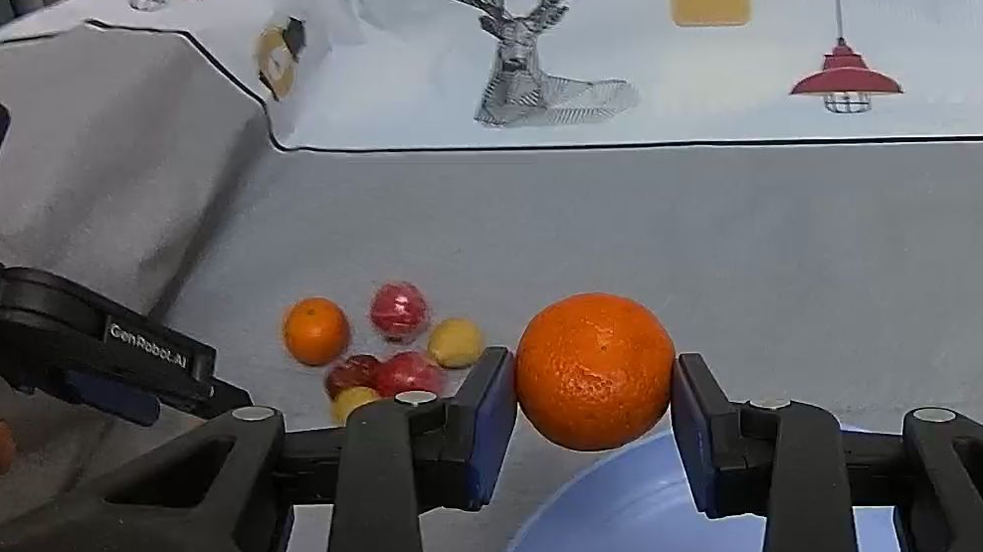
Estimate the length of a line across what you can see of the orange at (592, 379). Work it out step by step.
True size ≈ 3.1 cm
Opposite edges: (583, 452), (603, 293)
Size in pixels = √((603 − 583)² + (452 − 293)²) = 160 px
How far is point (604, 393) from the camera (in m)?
0.130
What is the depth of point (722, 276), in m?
0.394
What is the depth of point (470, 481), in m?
0.094
